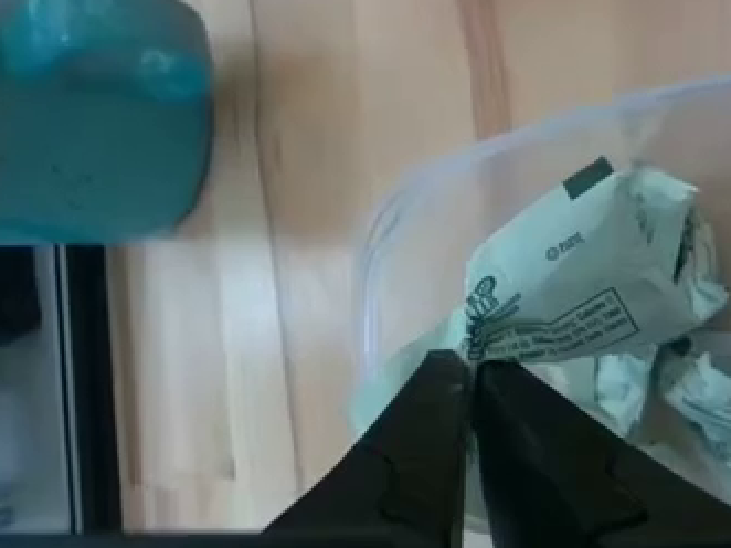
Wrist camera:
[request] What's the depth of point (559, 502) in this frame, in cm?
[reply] 6 cm
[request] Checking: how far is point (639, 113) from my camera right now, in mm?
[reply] 171 mm
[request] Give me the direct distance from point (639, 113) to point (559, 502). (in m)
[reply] 0.13 m
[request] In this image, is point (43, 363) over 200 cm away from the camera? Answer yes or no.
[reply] yes
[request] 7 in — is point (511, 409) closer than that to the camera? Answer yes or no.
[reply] yes
